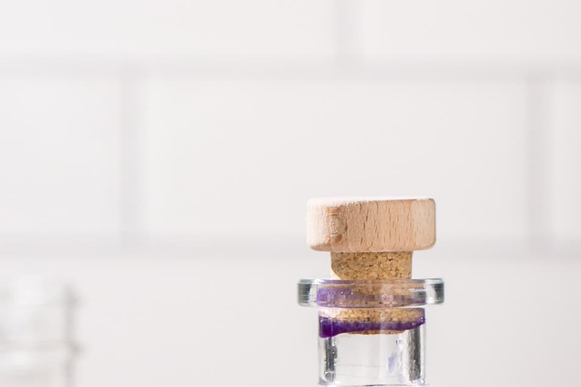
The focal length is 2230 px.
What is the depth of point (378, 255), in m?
0.552
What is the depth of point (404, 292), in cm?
55.2
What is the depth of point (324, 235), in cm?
55.1
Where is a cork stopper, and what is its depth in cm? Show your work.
Pixel: (370, 234)
Edges: (307, 234), (435, 234)
Size in pixels = 435 − 307 = 128 px
Physical size ≈ 3.1 cm
Distance = focal length × physical size / size in pixels = 2230 × 3.1 / 128 = 54.0 cm
